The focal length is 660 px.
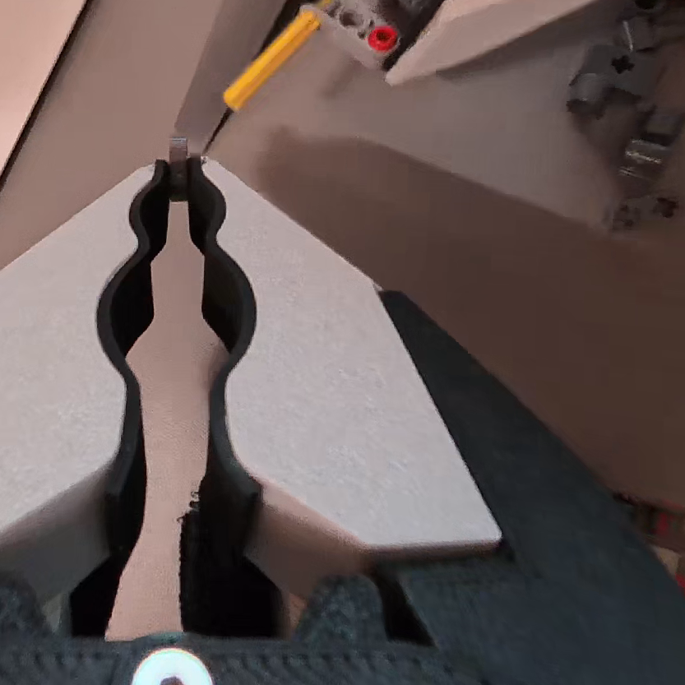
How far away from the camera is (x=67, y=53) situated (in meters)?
0.184

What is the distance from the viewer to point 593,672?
0.066 m

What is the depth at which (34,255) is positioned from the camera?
93 millimetres

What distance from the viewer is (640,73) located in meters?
0.172

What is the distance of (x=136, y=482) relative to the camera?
0.078 metres
